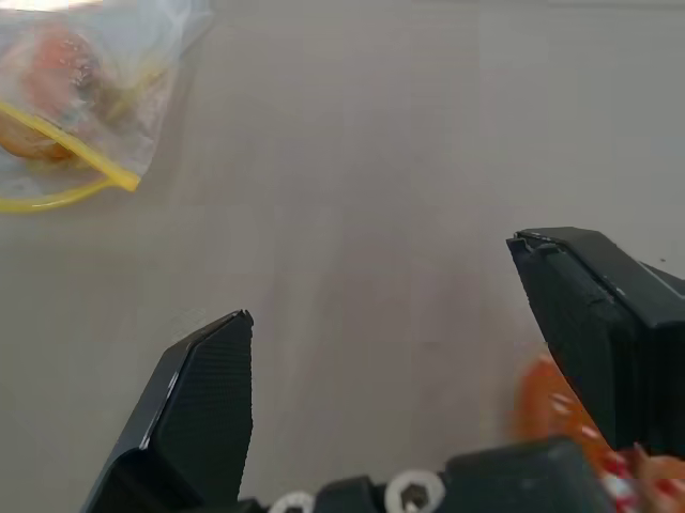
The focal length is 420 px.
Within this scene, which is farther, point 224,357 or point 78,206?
point 78,206

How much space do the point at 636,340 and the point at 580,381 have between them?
0.054 feet

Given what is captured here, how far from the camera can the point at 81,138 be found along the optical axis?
215 millimetres

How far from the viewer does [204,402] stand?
76mm

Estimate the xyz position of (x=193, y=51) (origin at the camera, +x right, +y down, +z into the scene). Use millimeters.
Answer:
(-86, -123, 252)

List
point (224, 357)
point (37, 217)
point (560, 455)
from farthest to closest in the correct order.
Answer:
point (37, 217) > point (224, 357) > point (560, 455)

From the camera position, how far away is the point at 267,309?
0.580 feet

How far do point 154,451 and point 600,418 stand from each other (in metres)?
0.071

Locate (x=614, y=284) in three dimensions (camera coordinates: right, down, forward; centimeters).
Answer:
(4.2, 0.4, 6.3)

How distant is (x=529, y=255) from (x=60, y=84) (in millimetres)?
254

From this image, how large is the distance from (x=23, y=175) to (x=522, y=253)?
22.8 centimetres

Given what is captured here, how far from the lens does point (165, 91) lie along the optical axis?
9.31 inches

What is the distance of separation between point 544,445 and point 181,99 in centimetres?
24.3

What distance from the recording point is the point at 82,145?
0.201 m

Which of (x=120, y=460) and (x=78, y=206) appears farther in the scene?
(x=78, y=206)

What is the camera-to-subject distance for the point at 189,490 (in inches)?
2.58

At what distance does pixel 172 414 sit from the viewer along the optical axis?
0.067 m

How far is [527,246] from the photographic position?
86 mm

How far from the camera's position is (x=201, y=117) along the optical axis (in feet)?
0.758

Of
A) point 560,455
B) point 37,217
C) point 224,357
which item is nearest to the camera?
point 560,455

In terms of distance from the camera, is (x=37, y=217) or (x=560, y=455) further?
(x=37, y=217)

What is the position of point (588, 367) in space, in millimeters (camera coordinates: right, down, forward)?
(41, 18, 68)
